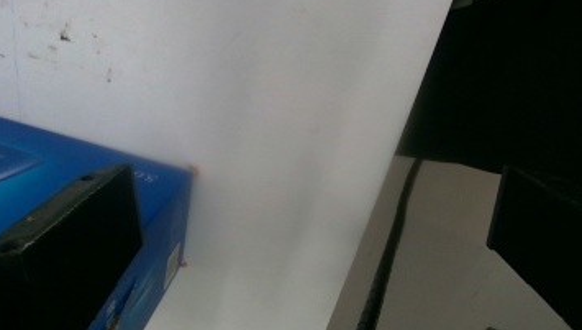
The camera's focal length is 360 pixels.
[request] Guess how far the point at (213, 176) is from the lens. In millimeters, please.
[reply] 286 millimeters
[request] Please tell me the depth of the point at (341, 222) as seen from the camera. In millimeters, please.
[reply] 290 millimeters
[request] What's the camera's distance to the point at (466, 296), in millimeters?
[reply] 1073 millimeters
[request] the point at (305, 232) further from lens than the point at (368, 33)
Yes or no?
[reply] Yes
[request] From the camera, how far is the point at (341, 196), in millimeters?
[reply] 281 millimeters
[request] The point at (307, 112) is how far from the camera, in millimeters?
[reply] 260 millimeters
